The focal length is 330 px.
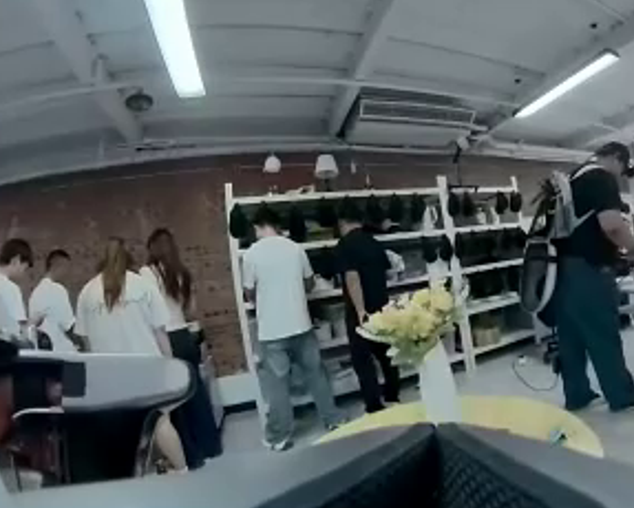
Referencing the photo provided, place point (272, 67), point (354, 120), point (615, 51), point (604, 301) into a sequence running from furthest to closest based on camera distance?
point (354, 120) → point (272, 67) → point (615, 51) → point (604, 301)

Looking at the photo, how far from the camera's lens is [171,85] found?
2.795 metres

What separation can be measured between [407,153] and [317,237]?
5.567ft

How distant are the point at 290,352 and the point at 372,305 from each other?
646 millimetres

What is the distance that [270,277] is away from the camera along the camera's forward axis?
2252 mm

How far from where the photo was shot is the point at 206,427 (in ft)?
7.560

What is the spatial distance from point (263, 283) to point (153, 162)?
6.917ft

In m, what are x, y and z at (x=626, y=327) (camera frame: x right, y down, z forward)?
(3.230, 0.821, 2.485)

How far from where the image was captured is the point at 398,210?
2.972m

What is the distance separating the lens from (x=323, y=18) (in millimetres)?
2133

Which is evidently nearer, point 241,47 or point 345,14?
point 345,14

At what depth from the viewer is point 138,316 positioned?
75.84 inches

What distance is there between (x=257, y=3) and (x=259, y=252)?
1617mm

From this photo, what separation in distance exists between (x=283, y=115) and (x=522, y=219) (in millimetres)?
2844

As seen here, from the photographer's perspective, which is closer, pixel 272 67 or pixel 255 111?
pixel 272 67

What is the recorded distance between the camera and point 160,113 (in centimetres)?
321.9

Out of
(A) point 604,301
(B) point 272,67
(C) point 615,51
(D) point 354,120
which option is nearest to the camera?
(A) point 604,301

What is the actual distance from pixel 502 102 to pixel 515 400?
3.076 metres

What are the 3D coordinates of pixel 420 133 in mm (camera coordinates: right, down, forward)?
(1086, -1357, 3467)

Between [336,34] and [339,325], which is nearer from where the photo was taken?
[336,34]

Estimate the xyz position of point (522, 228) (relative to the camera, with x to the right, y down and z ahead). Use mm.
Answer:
(2165, -295, 3094)

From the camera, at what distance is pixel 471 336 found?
2.954 m

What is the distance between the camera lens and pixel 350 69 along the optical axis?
2.664 meters
